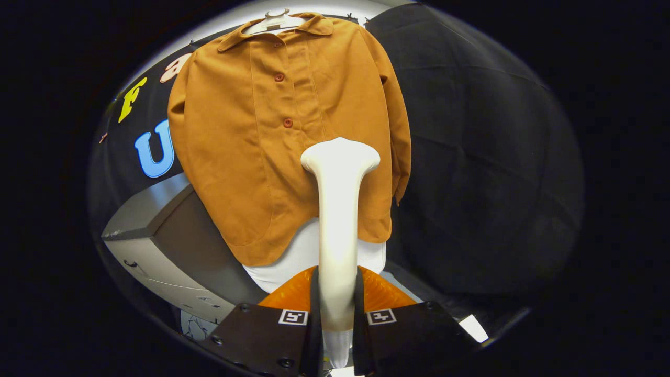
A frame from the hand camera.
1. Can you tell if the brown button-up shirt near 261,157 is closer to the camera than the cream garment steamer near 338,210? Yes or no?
no
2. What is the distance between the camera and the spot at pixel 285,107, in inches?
9.0 inches
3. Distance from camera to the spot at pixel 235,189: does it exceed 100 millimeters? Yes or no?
yes
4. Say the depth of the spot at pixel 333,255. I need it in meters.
0.119 meters
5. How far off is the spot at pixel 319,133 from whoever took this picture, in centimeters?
26.4 centimeters
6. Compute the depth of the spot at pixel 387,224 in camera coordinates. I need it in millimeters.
356 millimeters
